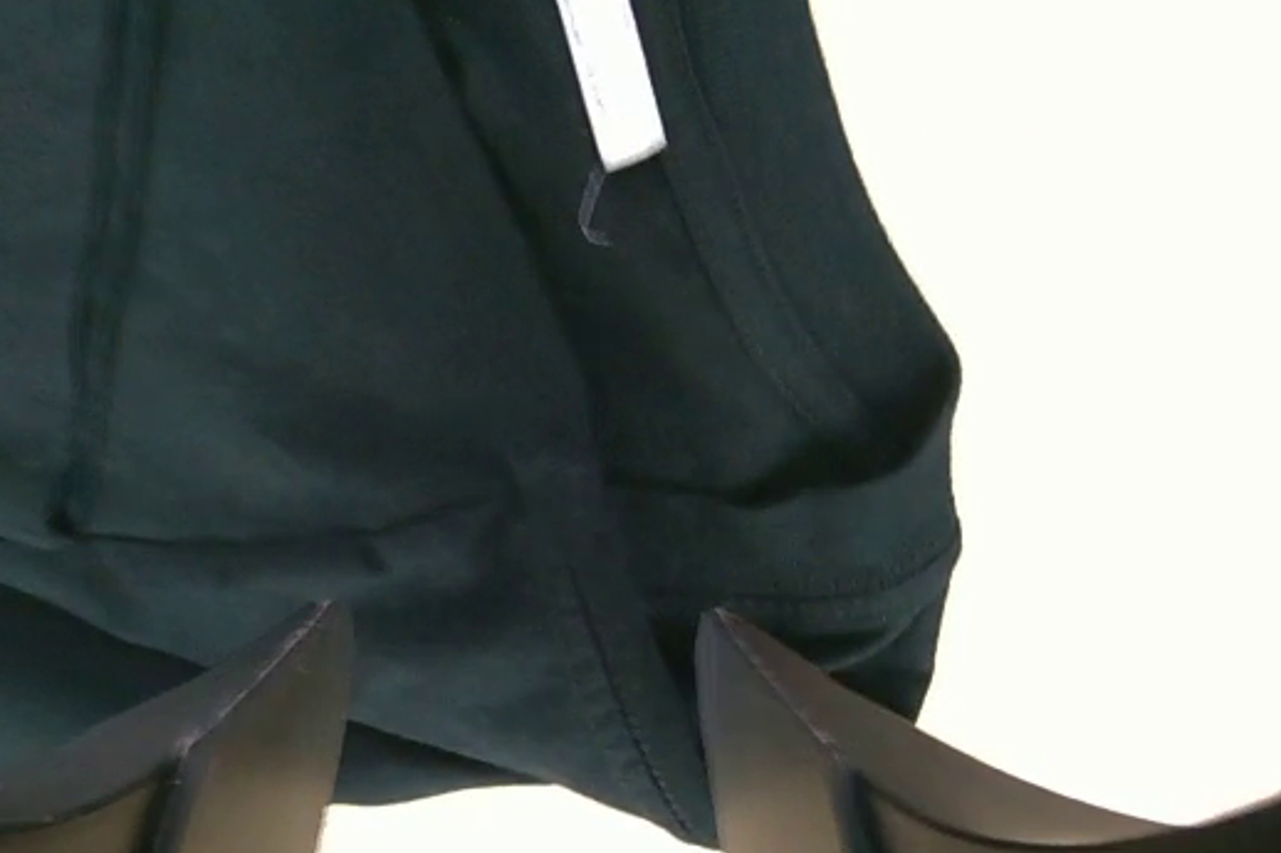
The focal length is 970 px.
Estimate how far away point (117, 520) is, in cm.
18.9
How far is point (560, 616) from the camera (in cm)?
17.9
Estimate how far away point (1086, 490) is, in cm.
17.5
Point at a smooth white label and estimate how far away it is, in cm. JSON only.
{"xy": [599, 43], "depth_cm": 14.3}
